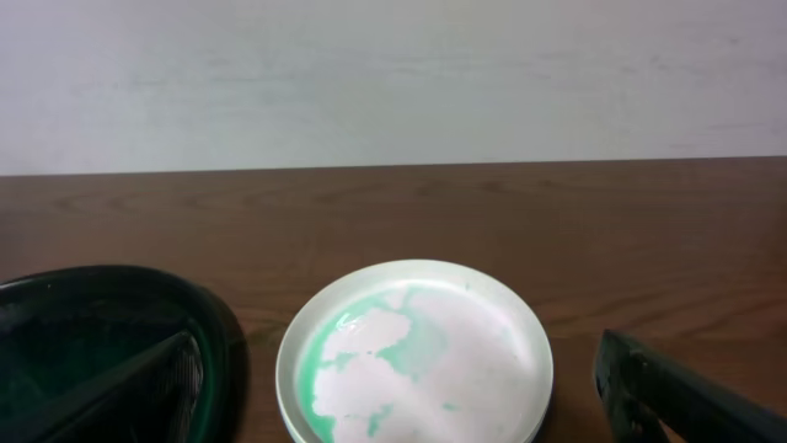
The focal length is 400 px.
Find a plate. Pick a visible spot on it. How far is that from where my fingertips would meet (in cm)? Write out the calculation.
Where the fingertips would meet: pixel (389, 366), depth ~ 9.5 cm
Plate: pixel (413, 362), depth ~ 28.8 cm
Forward = object depth - fingertip depth = 28.8 - 9.5 = 19.3 cm
Right of the fingertips ~ 1.7 cm
Down from the fingertips ~ 6.8 cm
Straight-line distance = sqrt(forward**2 + right**2 + down**2) = sqrt(19.3**2 + 1.7**2 + 6.8**2) = 20.5 cm
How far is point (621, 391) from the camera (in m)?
0.09
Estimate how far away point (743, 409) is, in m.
0.06
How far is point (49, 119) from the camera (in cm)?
62.7
